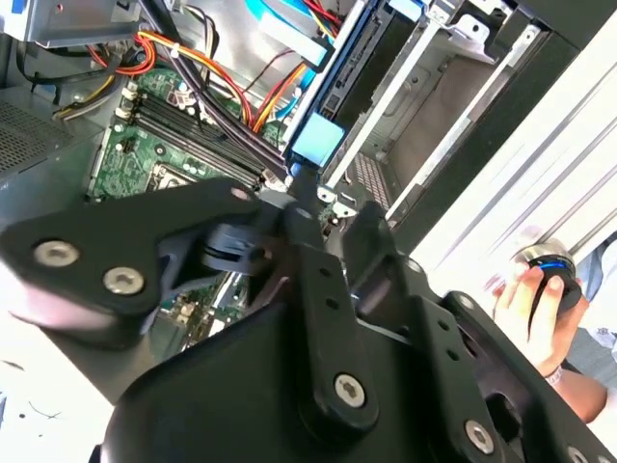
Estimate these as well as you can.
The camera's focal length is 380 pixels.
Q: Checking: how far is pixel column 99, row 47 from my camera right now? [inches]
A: 12.0 in
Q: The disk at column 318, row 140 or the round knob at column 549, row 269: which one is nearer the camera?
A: the disk
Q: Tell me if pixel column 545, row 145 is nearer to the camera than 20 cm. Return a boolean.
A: false
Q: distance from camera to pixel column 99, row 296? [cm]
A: 6.3 cm
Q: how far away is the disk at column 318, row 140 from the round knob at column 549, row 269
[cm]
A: 32.5 cm
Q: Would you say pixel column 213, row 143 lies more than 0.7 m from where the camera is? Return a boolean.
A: false
